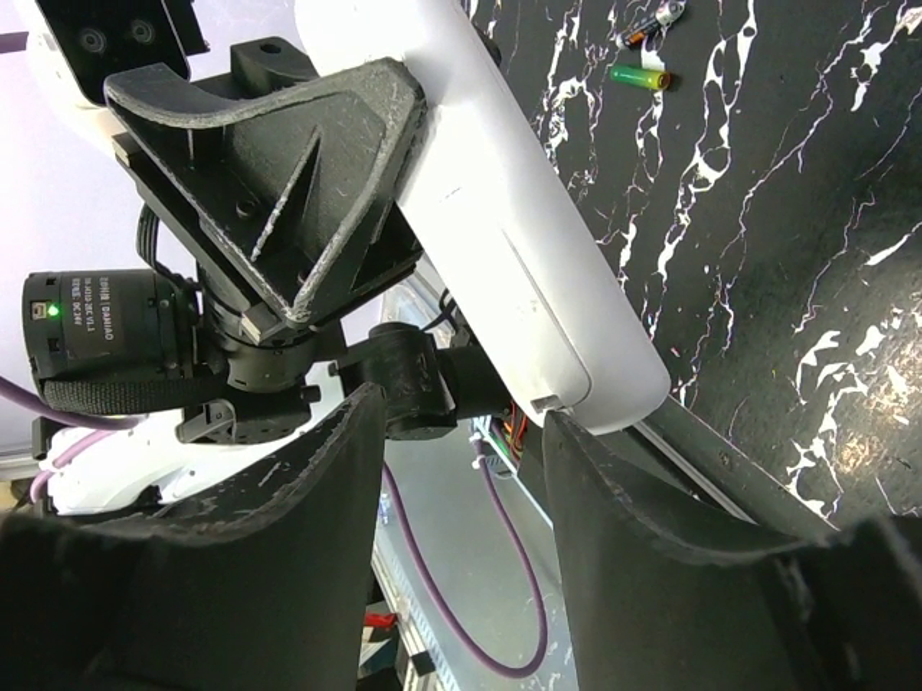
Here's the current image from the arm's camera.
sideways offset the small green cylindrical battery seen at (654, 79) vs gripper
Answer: 11.4 cm to the right to line up with the small green cylindrical battery seen at (654, 79).
